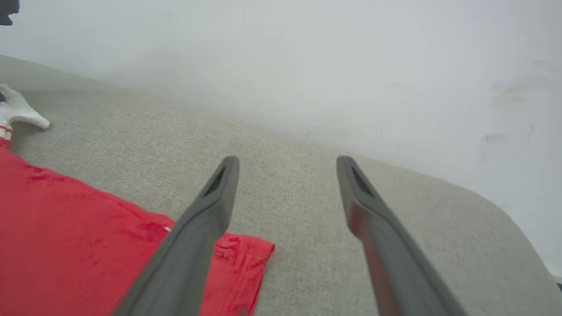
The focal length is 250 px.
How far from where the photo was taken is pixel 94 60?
0.622m

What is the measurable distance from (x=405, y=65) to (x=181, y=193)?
42.5 cm

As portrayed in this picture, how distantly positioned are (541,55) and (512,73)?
0.153 ft

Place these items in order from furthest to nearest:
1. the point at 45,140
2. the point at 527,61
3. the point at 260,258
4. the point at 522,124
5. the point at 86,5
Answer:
the point at 86,5, the point at 522,124, the point at 527,61, the point at 45,140, the point at 260,258

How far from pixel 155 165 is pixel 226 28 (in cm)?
34.7

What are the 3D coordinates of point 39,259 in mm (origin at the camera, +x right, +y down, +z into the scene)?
(-172, 72, 172)

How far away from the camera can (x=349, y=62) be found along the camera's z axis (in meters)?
0.456

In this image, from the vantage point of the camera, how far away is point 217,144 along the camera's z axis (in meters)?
0.312

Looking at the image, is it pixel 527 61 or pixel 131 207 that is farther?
pixel 527 61

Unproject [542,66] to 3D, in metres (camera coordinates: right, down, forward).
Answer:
(0.431, -0.150, 0.374)

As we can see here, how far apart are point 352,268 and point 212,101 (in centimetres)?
49.1

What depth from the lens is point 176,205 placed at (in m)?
0.226

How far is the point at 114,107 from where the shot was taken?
344 millimetres

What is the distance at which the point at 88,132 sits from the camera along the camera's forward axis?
0.286 m

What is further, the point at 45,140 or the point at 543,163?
the point at 543,163

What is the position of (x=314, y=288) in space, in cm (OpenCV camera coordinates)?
(2.6, 10.0, 19.3)

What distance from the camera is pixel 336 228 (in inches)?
9.48

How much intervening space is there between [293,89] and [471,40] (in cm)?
31.9

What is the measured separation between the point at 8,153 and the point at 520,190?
0.828 metres

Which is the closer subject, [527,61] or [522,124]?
[527,61]

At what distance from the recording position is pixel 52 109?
0.313 m

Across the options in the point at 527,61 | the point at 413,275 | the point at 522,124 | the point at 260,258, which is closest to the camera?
the point at 413,275

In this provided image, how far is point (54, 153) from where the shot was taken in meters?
0.249
